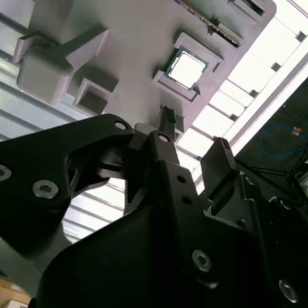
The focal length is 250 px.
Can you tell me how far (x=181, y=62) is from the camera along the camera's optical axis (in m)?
0.279

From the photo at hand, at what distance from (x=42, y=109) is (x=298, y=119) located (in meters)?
1.278

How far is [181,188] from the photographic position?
86 millimetres

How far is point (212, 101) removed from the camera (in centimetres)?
32.4

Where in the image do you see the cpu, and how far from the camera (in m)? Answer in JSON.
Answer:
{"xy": [187, 69], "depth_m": 0.284}

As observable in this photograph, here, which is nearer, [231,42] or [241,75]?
[231,42]

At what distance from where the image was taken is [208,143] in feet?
1.185

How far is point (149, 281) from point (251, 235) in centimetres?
3.9

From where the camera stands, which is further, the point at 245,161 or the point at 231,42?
the point at 245,161

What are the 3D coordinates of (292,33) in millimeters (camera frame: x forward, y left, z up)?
(271, -156, 136)

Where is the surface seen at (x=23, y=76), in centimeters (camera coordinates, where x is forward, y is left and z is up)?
(17.1, 8.4, 5.1)

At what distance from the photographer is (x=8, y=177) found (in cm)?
6.8

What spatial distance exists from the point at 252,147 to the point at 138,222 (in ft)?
4.628

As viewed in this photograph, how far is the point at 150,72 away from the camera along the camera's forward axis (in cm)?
30.1

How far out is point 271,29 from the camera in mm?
271

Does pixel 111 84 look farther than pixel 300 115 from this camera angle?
No

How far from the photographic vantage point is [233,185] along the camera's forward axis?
11.9cm

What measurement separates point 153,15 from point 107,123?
20.6cm
